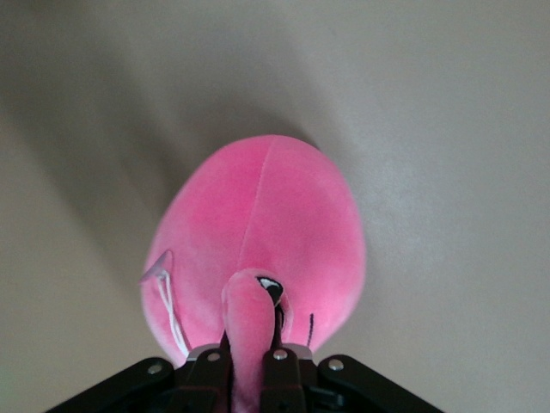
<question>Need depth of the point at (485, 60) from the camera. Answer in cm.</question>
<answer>Looks like 25.8 cm.</answer>
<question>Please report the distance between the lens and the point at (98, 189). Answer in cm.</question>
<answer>It's roughly 32.5 cm from the lens.</answer>
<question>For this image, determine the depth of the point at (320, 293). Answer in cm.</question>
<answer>I'd say 17.7 cm.</answer>
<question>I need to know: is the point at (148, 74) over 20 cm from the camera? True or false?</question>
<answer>True.</answer>
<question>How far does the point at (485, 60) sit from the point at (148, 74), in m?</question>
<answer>roughly 0.282 m</answer>
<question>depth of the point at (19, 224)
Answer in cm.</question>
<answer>34.4 cm, roughly.</answer>
